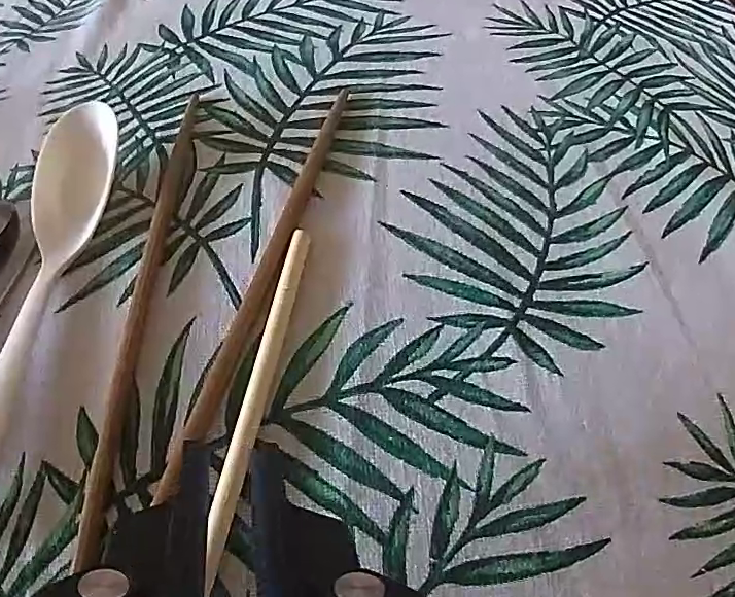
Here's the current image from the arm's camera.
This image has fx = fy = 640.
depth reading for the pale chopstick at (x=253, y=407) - 156 millimeters.
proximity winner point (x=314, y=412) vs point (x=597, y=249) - Point (x=314, y=412).
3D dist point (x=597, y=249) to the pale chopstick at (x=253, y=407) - 114 millimeters.
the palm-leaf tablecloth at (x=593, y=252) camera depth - 188 millimeters.
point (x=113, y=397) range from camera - 159 millimeters.
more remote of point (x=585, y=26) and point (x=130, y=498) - Point (x=585, y=26).
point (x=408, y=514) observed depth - 143 millimeters.
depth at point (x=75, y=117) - 205 millimeters.
